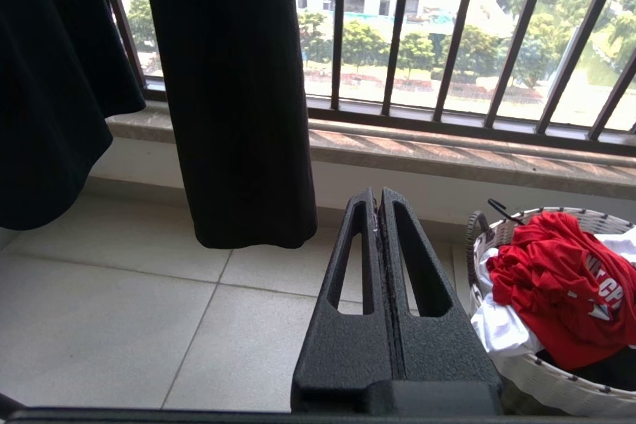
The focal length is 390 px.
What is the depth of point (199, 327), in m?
0.914
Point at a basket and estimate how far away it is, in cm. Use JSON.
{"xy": [560, 390], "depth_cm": 54.6}
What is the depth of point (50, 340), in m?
0.880
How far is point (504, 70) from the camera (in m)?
0.892
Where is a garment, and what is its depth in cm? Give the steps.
Pixel: (581, 296)
Opposite edges: (538, 336), (619, 256)
Size in the image = √((619 − 538)² + (336 − 256)²) = 114 px
Real size ≈ 16.3 cm
Depth = focal length × real size / size in the image = 390 × 16.3 / 114 = 55.8 cm
